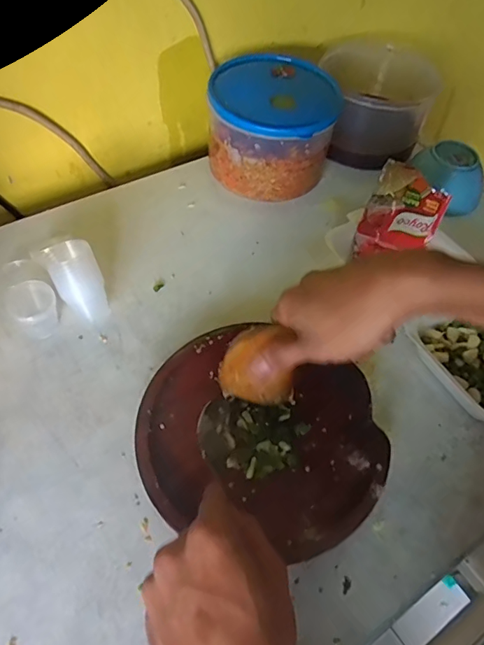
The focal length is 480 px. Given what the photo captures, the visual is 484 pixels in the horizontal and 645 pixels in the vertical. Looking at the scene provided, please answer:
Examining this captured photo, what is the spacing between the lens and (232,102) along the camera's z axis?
1.700ft

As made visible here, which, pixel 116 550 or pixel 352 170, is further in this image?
pixel 352 170

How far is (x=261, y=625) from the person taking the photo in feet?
0.757

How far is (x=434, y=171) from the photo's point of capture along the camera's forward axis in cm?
57.3

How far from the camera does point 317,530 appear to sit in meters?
0.337

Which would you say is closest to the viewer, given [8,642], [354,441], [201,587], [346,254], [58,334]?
[201,587]

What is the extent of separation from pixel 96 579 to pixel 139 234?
0.340 m

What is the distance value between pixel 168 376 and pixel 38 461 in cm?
12.1

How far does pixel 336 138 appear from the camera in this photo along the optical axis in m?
0.589

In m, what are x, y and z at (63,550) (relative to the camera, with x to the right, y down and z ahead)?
(-0.127, 0.163, 0.345)

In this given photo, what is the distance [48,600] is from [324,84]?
54.7 centimetres

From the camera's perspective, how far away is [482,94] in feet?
3.649

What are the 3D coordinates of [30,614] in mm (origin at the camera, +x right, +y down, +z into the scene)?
(-141, 195, 322)

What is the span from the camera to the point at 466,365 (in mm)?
446

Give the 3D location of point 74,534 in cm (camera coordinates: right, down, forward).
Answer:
(-12.2, 15.4, 35.2)

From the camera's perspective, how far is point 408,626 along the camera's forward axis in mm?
1127

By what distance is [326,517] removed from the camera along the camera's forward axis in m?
0.344

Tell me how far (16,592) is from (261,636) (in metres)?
0.194

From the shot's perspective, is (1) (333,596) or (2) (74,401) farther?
(2) (74,401)

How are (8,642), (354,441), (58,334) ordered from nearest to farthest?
(8,642)
(354,441)
(58,334)

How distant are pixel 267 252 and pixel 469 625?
375 mm

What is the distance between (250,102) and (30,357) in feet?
1.136

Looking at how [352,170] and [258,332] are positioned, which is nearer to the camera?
[258,332]
